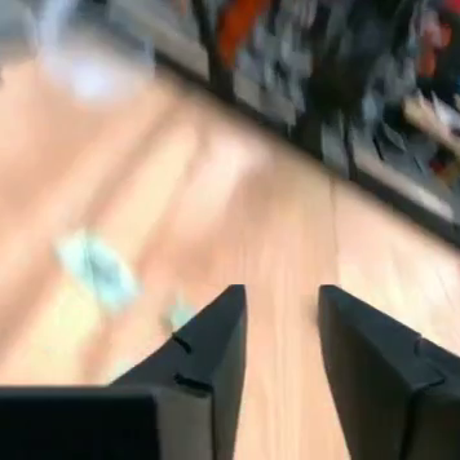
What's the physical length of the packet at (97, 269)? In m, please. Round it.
0.06 metres

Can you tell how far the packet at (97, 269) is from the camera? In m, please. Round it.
0.28 metres

